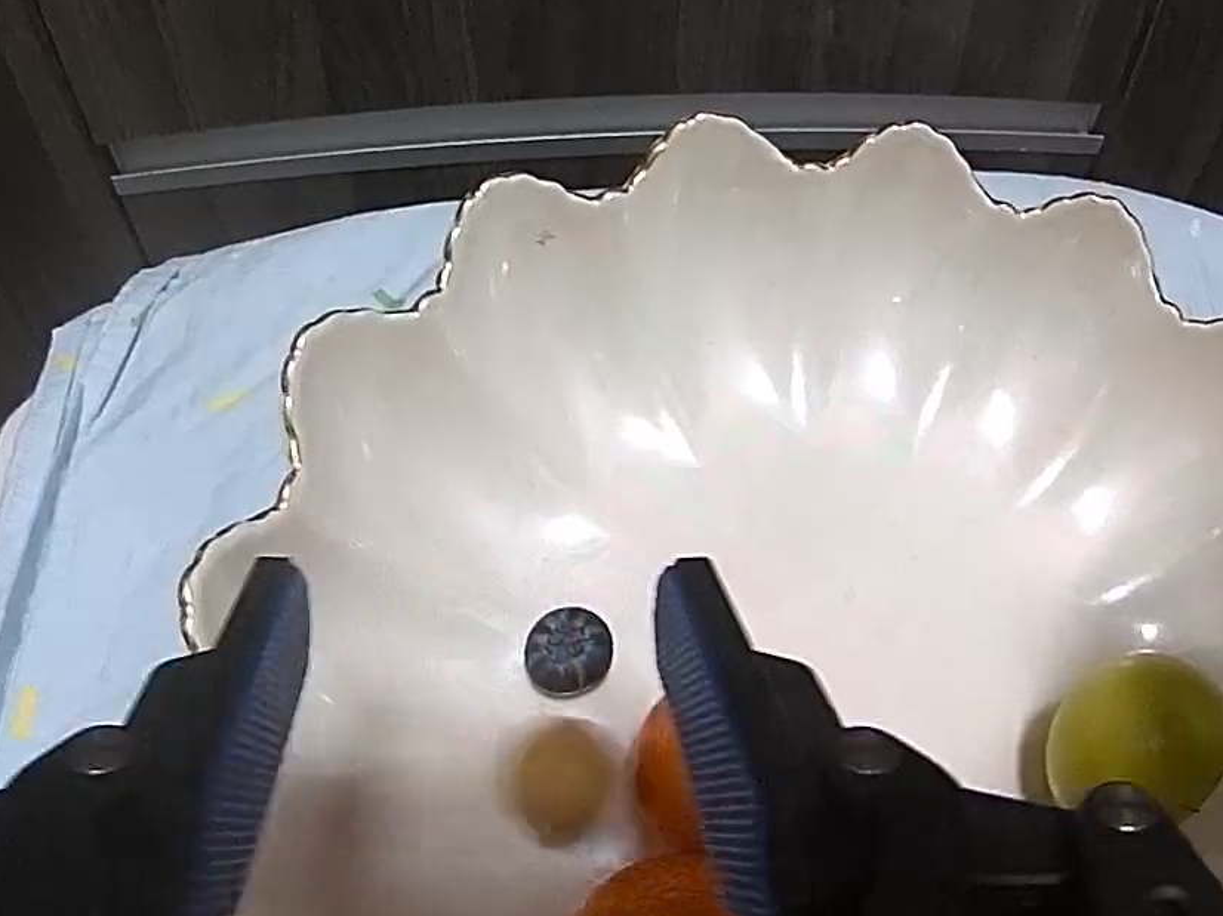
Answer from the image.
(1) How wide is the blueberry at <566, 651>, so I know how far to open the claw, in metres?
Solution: approximately 0.021 m
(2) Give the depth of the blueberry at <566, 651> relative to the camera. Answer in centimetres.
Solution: approximately 20.5 cm
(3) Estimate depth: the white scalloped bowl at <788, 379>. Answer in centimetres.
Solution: approximately 24.8 cm
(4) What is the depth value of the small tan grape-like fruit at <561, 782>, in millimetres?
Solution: approximately 194 mm
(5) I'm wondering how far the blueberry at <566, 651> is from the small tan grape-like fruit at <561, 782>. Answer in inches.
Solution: approximately 1.2 in
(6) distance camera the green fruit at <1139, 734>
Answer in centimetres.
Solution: approximately 14.7 cm
